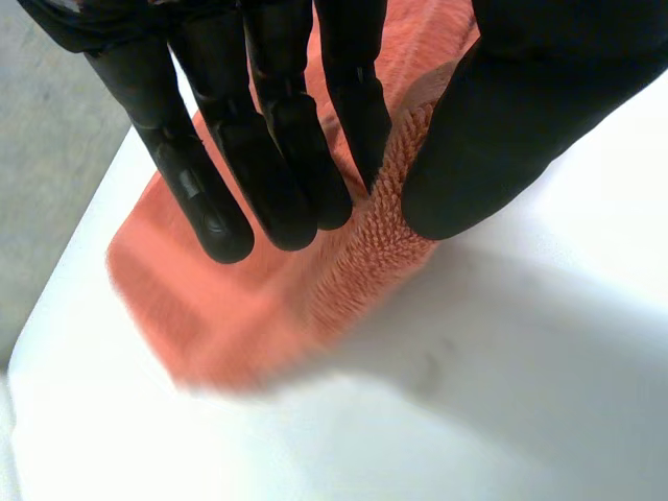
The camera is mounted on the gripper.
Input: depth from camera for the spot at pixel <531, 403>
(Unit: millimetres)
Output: around 145 mm
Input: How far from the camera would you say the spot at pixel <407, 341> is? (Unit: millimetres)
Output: around 177 mm
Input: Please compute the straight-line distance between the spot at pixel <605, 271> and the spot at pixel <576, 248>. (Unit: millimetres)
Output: around 13 mm
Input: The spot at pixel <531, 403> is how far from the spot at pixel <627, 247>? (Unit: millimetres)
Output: around 66 mm
